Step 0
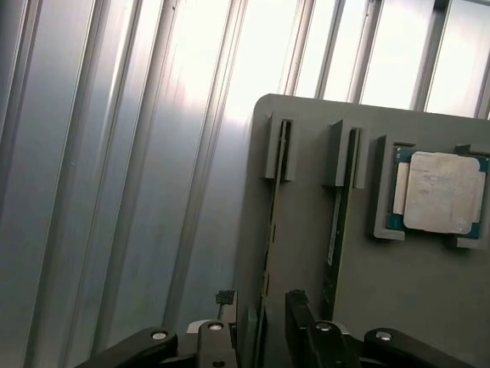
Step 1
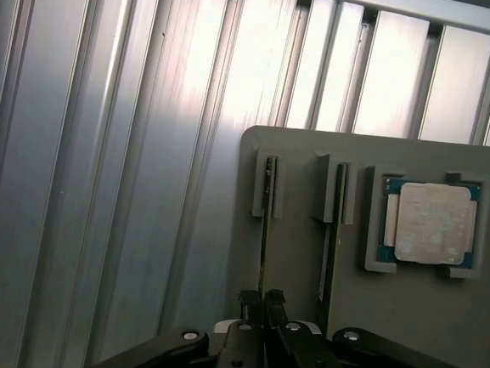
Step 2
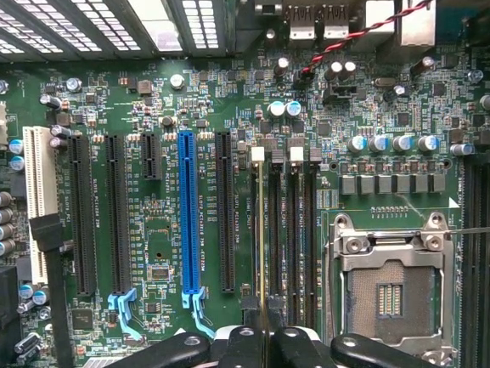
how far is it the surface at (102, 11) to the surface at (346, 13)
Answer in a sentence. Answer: I get 11.9 cm.
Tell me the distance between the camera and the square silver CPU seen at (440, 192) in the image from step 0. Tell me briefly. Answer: Roughly 18.2 cm from the viewpoint.
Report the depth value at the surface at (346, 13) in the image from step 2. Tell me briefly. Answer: Estimated at 17.4 cm.
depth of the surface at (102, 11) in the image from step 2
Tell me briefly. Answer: 13.2 cm from the camera.
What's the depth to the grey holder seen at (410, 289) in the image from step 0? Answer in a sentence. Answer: The grey holder seen at (410, 289) in the image from step 0 sits about 19.5 cm away.
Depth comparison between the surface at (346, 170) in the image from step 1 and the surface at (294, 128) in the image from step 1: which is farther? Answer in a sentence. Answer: That would be the surface at (294, 128) in the image from step 1.
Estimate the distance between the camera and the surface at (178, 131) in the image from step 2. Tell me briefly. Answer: 19.0 cm, roughly.
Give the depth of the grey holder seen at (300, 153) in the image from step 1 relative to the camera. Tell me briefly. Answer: Close to 19.2 cm.
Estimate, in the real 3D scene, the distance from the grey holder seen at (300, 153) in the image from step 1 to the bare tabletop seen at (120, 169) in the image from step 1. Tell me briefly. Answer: About 10.5 cm.
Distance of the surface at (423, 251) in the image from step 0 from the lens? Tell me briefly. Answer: Close to 19.5 cm.
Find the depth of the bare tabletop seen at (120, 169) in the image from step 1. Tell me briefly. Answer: Approximately 19.6 cm.
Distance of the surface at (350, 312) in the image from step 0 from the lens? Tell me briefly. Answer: Approximately 19.5 cm.
